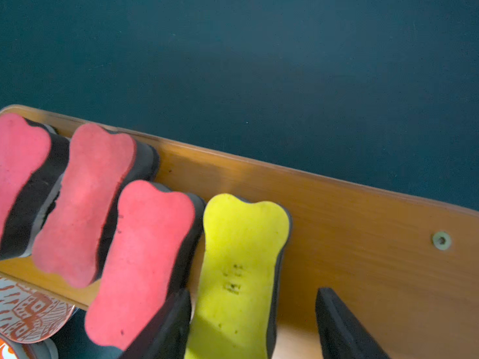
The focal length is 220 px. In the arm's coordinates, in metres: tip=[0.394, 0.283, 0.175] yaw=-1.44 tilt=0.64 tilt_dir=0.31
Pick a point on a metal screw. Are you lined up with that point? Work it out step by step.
Metal screw: at (442, 240)
Going straight down, the gripper lands at: (256, 307)
Error right in the picture ~ 0.085 m
Error up in the picture ~ 0.027 m
Picture right, in the arm's axes = (cos(yaw), sin(yaw)) = (cos(-1.44), sin(-1.44)) = (0.130, -0.991)
Picture up, in the arm's axes = (-sin(yaw), cos(yaw)) = (0.991, 0.130)
Move = error right * picture right + error up * picture up = 0.085 * (0.130, -0.991) + 0.027 * (0.991, 0.130) = (0.038, -0.081) m
New position = tip + move = (0.394, 0.283) + (0.038, -0.081) = (0.432, 0.202) m
Distance to move = sqrt(0.038**2 + (-0.081)**2) = 0.089 m
Lined up (within 0.02 m)? 0.089 >= 0.02, so no
